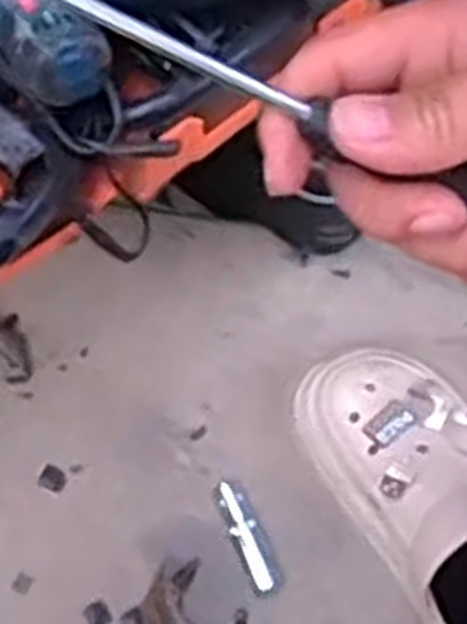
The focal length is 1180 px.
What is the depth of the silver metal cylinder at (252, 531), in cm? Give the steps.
Opposite edges: (221, 480), (273, 594)
Real span ~ 8.9 cm
Apparent span = sqrt((273 - 221)**2 + (594 - 480)**2) = 125 px
Depth = focal length * real span / apparent span = 1180 * 8.9 / 125 = 84.0 cm
